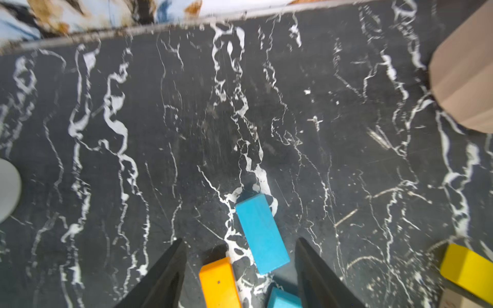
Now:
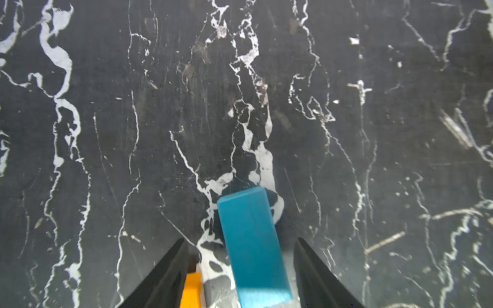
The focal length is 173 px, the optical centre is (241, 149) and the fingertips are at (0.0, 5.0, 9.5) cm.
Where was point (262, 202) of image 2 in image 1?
[263, 203]
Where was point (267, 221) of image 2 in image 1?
[268, 215]
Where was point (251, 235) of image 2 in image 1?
[259, 225]
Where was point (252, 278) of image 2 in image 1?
[263, 251]
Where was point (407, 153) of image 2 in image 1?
[350, 158]
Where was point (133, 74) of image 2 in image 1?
[169, 132]
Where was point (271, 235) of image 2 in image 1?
[272, 224]
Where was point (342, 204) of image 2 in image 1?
[315, 197]
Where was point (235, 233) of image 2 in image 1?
[249, 225]
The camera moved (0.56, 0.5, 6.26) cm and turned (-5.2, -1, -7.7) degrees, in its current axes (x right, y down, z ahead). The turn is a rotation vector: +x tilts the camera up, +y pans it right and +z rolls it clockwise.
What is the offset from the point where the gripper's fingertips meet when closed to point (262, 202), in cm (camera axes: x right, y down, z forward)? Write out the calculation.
Same point in image 1: (263, 203)
Lens distortion: small, but non-square pixels can throw off triangulation
Depth by eye ≈ 9.8 cm
Right of the camera ≈ 1.2 cm
Down from the camera ≈ 2.8 cm
Offset = (right, down, depth) - fingertips = (1.2, 2.8, 9.8) - (0.0, 5.0, 9.5) = (1.2, -2.2, 0.3) cm
Would the fingertips close on that exact spot? no
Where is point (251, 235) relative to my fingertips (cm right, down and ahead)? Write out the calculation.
Same point in image 1: (259, 225)
Lens distortion: small, but non-square pixels can throw off triangulation
Depth by eye ≈ 9.6 cm
Right of the camera ≈ 0.6 cm
Down from the camera ≈ 4.5 cm
Offset = (right, down, depth) - fingertips = (0.6, 4.5, 9.6) - (0.0, 5.0, 9.5) = (0.6, -0.5, 0.1) cm
Would the fingertips close on that exact spot? yes
